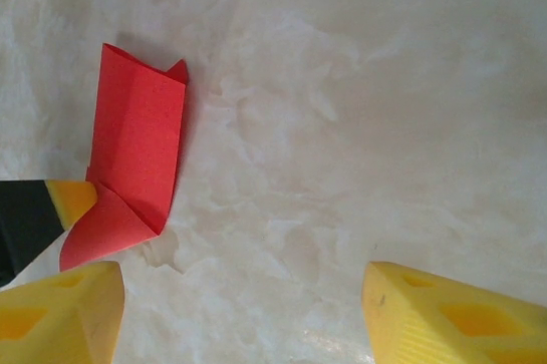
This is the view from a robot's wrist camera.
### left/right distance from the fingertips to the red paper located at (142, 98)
My estimate is 6.2 cm to the left.

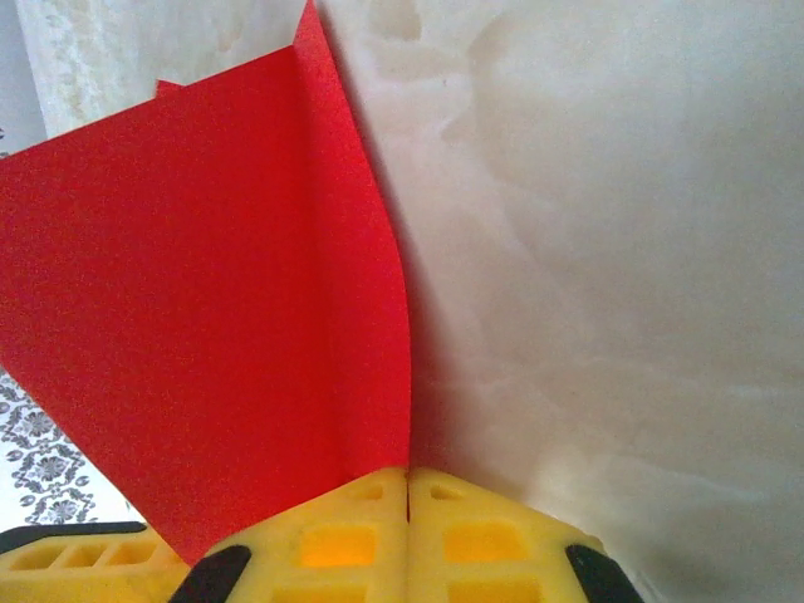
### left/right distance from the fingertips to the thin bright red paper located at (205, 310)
My estimate is 4.1 cm to the left.

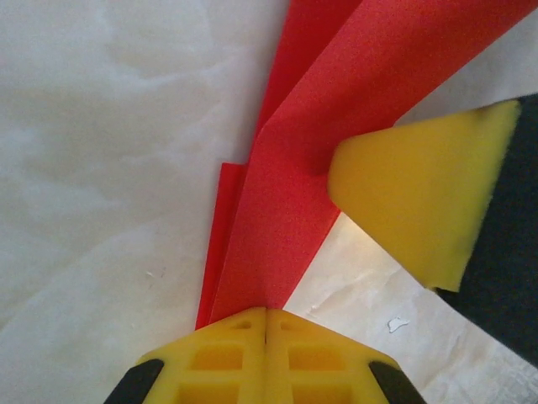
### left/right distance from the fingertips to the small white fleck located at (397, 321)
My estimate is 5.6 cm to the right.

